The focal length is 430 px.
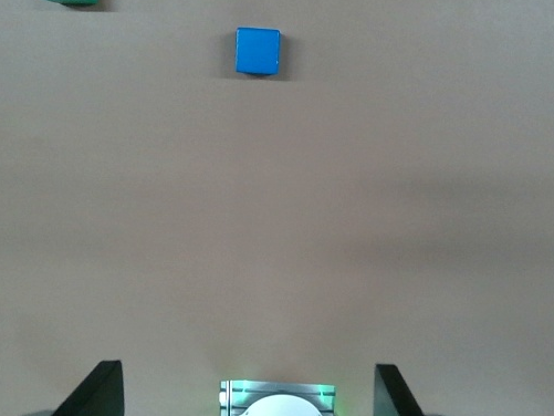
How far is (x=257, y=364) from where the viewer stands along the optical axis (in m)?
0.708

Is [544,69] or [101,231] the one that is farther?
[101,231]

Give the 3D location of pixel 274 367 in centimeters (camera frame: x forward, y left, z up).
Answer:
(71.0, 0.4, -26.8)

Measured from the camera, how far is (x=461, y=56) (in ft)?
1.805

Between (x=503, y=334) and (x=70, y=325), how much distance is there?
0.704 m

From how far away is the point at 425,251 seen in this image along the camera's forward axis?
63.9cm

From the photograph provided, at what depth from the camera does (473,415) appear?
74.0 cm

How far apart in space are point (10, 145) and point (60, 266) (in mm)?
189

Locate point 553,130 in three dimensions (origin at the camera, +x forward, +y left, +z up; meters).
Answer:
(0.578, -0.378, 0.107)

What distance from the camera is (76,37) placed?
54.8cm

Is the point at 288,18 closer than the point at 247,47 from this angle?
No

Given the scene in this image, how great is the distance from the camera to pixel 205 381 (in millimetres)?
720

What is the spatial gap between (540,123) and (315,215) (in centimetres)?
33.0

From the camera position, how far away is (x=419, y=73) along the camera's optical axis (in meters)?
0.557

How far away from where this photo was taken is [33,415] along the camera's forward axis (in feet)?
2.456

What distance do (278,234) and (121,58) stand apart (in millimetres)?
317

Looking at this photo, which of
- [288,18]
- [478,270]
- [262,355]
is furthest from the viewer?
[262,355]

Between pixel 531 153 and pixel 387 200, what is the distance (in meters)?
0.207

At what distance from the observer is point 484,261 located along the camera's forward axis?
0.643m

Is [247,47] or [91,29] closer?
[247,47]

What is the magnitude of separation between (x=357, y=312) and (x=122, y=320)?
377mm

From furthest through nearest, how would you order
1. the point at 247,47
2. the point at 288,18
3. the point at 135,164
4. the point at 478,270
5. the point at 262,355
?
the point at 262,355
the point at 478,270
the point at 135,164
the point at 288,18
the point at 247,47

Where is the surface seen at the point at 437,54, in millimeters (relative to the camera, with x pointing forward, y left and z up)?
(549, -206, 197)
